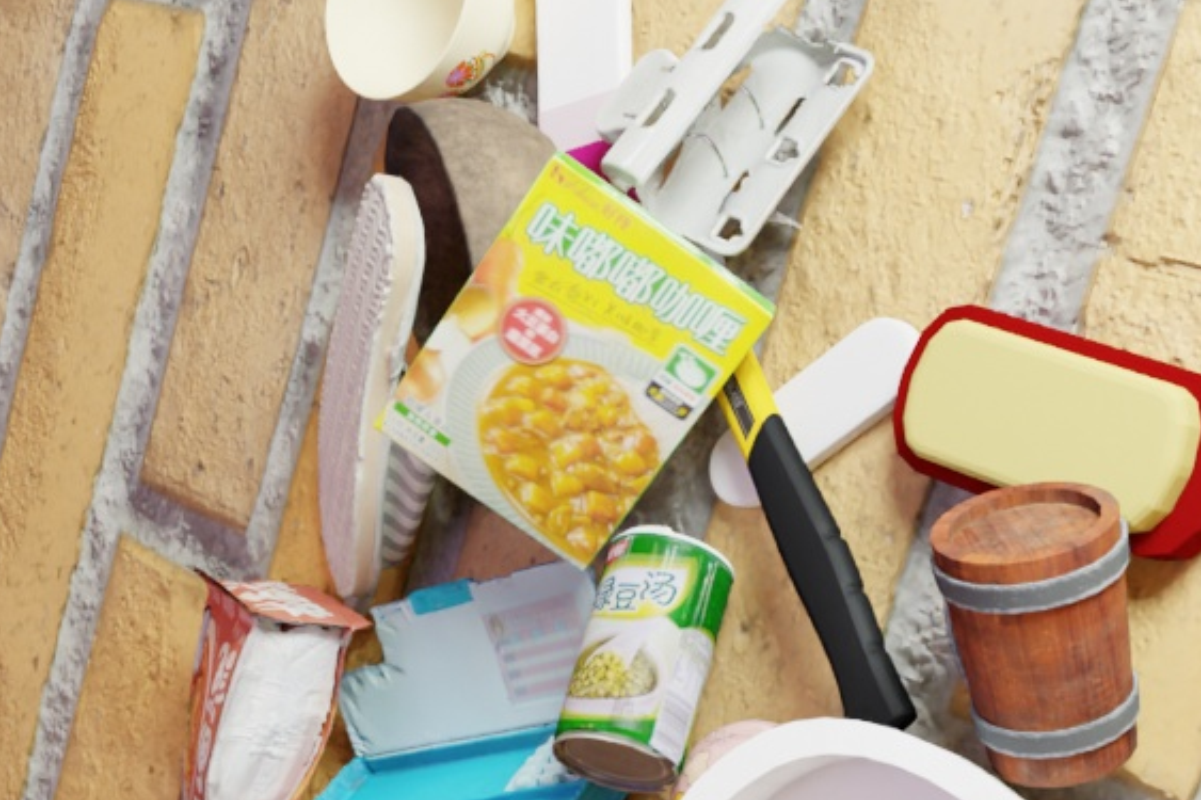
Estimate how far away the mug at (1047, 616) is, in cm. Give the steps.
Edge pixels: (1024, 485), (1055, 788)
True size across the view: about 13.3 cm
Size in pixels = sqrt((1055 - 1024)^2 + (788 - 485)^2) = 305 px
Focal length: about 1960 px
Distance from the camera = focal length * true size / size in pixels = 1960 * 13.3 / 305 = 85.5 cm
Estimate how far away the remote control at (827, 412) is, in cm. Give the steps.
Edge pixels: (712, 489), (918, 332)
True size across the view: about 13.0 cm
Size in pixels = sqrt((918 - 712)^2 + (489 - 332)^2) = 259 px
Distance from the camera = focal length * true size / size in pixels = 1960 * 13.0 / 259 = 98.4 cm
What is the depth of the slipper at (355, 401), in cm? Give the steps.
Edge pixels: (374, 174), (371, 596)
True size across the view: about 23.8 cm
Size in pixels = sqrt((374 - 371)^2 + (596 - 174)^2) = 422 px
Distance from the camera = focal length * true size / size in pixels = 1960 * 23.8 / 422 = 110.5 cm
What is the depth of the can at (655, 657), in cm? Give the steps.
Edge pixels: (678, 532), (607, 788)
True size across the view: about 13.3 cm
Size in pixels = sqrt((678 - 607)^2 + (788 - 532)^2) = 266 px
Distance from the camera = focal length * true size / size in pixels = 1960 * 13.3 / 266 = 98.0 cm
